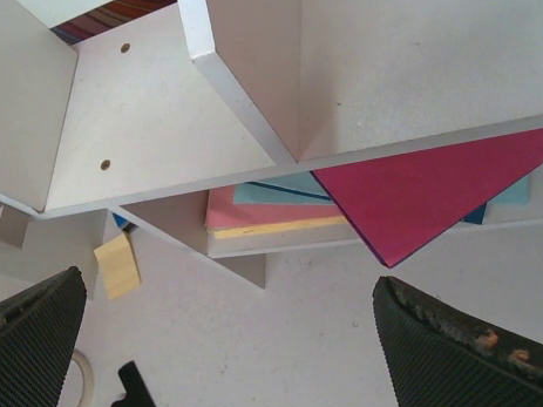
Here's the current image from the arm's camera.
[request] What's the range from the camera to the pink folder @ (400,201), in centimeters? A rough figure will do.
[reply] 32 centimeters
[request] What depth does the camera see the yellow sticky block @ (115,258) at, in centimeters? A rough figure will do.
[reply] 60 centimeters
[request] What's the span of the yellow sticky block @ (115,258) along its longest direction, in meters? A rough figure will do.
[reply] 0.07 meters
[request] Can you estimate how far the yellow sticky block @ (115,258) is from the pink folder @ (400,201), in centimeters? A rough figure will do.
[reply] 39 centimeters
